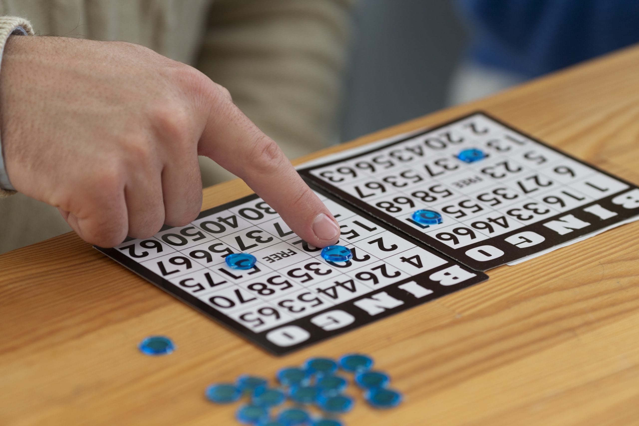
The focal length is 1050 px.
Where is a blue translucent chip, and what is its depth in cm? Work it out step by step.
Position in the image: (335, 403)
Opposite edges: (317, 403), (354, 404)
Apparent size = √((354 - 317)² + (404 - 403)²) = 37 px
Actual size ≈ 1.6 cm
Distance = focal length × actual size / apparent size = 1050 × 1.6 / 37 = 45.4 cm
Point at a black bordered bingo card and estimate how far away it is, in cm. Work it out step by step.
Position in the image: (292, 271)
Opposite edges: (100, 249), (487, 278)
Apparent size = √((487 - 100)² + (278 - 249)²) = 388 px
Actual size ≈ 20.5 cm
Distance = focal length × actual size / apparent size = 1050 × 20.5 / 388 = 55.5 cm
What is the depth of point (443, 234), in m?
0.594
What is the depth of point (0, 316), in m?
0.524
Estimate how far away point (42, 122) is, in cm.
53.4
